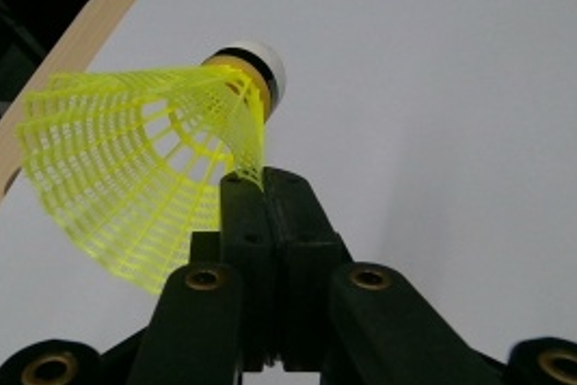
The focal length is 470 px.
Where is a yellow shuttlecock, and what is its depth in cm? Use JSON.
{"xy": [94, 148], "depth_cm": 12.7}
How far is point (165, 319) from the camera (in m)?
0.066
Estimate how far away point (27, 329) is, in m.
0.273
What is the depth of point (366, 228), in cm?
24.2
